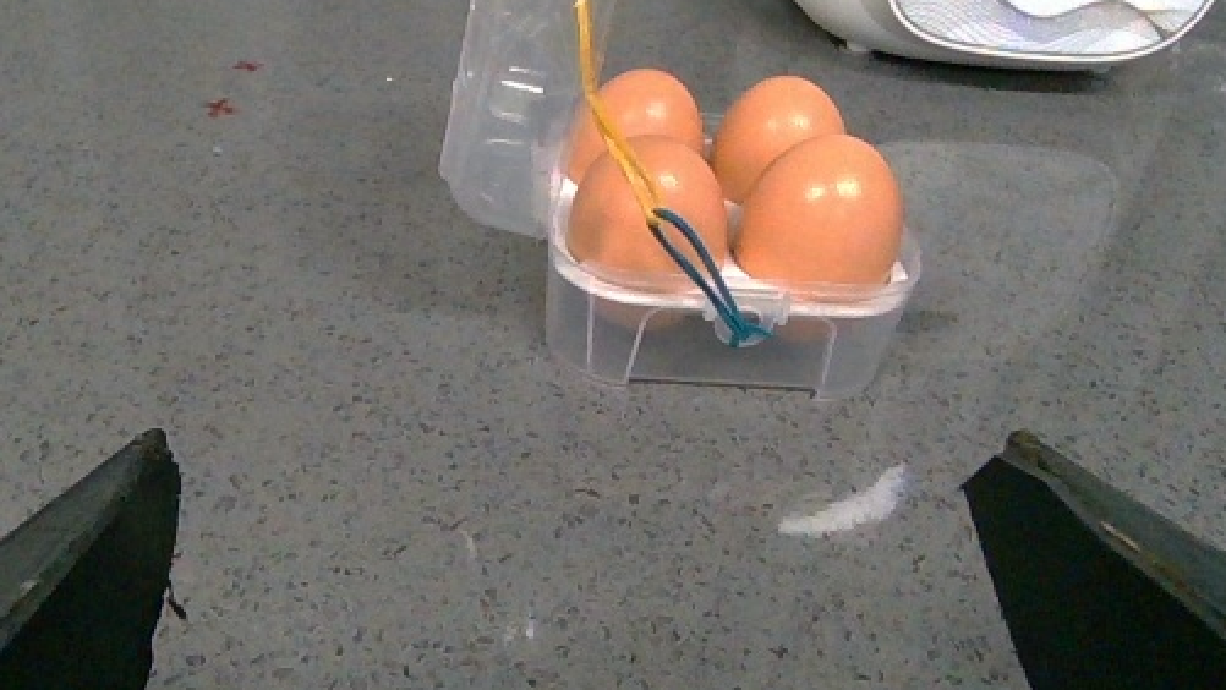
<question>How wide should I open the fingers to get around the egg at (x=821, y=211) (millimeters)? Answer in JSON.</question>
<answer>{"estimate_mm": 41}</answer>
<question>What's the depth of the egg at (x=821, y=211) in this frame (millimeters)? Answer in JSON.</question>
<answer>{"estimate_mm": 244}</answer>
